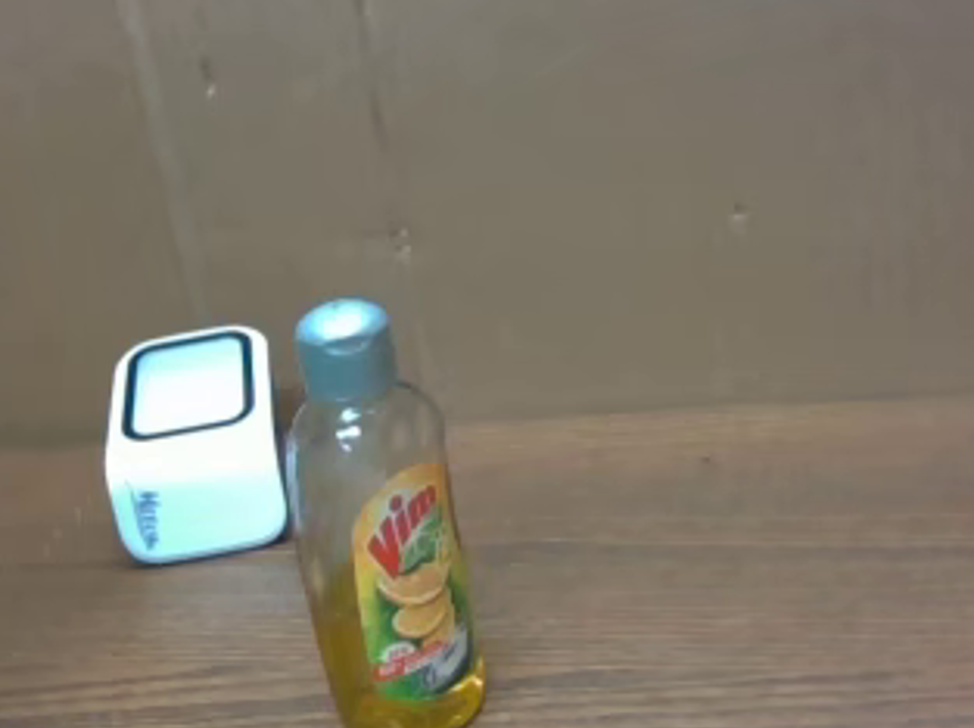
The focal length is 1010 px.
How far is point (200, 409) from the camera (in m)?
0.54
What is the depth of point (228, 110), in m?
0.59
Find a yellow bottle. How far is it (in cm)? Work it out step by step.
Position in the image: (365, 443)
Edges: (296, 542), (452, 515)
Apparent size = sqrt((452 - 296)**2 + (542 - 515)**2) = 158 px
Actual size ~ 5.5 cm
Depth = focal length * actual size / apparent size = 1010 * 5.5 / 158 = 35.2 cm
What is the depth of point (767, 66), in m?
0.51
